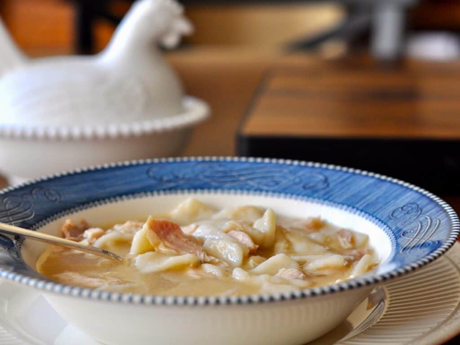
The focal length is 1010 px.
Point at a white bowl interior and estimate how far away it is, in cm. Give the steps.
Position in the image: (217, 202)
Edge pixels: (24, 244), (380, 227)
Apparent span = √((380 − 24)² + (244 − 227)²) = 356 px
Real span ≈ 17.7 cm
Distance from the camera = focal length × real span ÷ apparent span = 1010 × 17.7 ÷ 356 = 50.2 cm
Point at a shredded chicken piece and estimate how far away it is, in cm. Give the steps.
Position in the image: (84, 280)
Edge pixels: (53, 276), (119, 283)
Apparent span = √((119 − 53)² + (283 − 276)²) = 66 px
Real span ≈ 2.8 cm
Distance from the camera = focal length × real span ÷ apparent span = 1010 × 2.8 ÷ 66 = 42.8 cm
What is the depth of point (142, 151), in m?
0.64
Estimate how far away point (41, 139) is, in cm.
60.7
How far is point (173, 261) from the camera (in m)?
0.43
